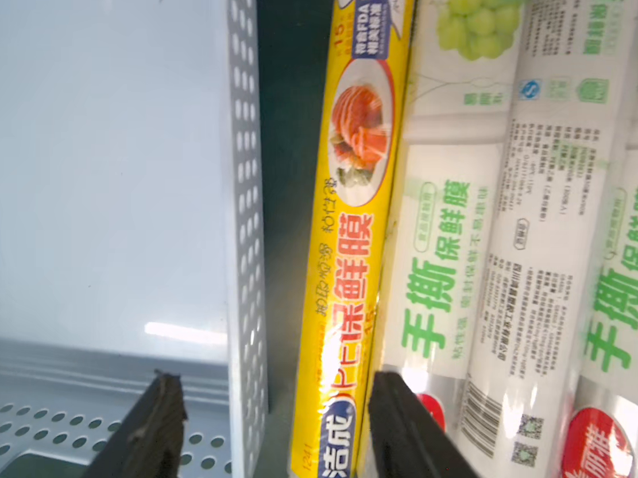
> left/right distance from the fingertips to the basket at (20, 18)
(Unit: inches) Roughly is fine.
The side-to-side move that centers the gripper on the basket is 7 inches to the left.
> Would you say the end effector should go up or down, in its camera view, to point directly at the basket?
In this camera frame, the fingers aim at the basket once they move up.
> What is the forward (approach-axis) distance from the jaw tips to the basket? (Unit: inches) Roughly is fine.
Ignoring sideways offset, the basket is ahead of the fingertips along the tool axis by 9 inches.
